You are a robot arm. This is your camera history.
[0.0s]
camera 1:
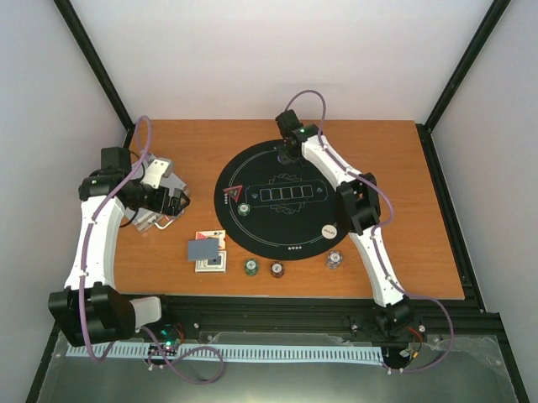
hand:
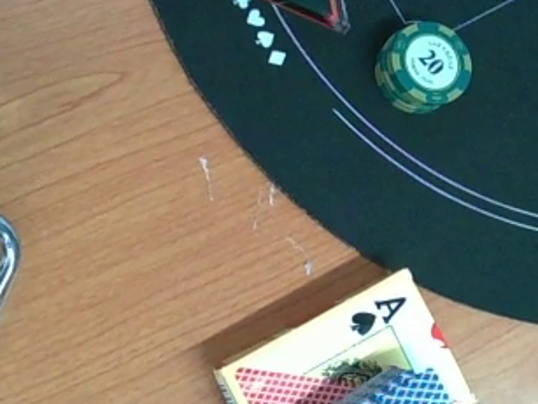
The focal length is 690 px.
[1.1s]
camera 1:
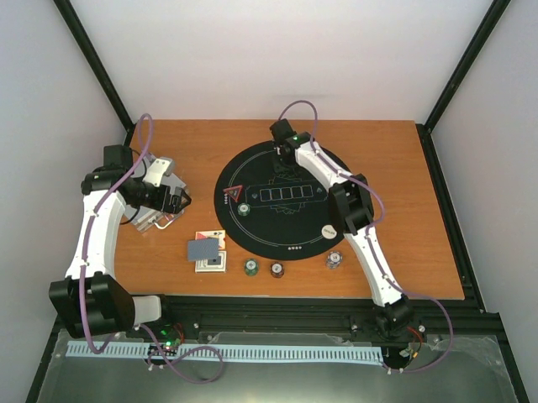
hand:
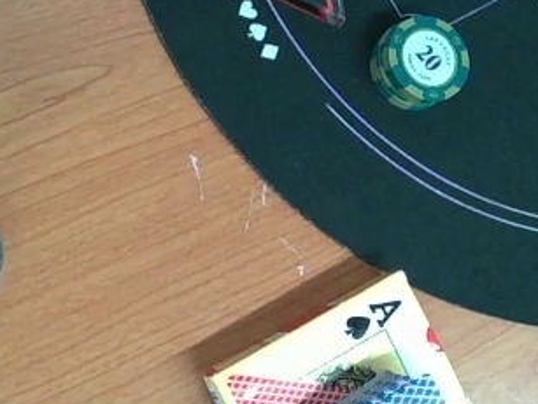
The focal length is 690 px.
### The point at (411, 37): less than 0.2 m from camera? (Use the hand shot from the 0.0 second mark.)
no

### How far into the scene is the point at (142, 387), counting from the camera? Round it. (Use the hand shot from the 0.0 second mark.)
0.28 m

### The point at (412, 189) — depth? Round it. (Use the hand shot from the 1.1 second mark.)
0.32 m

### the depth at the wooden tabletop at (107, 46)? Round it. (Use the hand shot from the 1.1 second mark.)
0.29 m

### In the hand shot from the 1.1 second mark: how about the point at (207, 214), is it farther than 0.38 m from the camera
no

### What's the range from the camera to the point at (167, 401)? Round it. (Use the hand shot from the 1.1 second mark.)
0.27 m

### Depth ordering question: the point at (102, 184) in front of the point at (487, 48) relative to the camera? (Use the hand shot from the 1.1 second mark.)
yes

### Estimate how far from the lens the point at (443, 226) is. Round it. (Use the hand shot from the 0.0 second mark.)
0.32 m

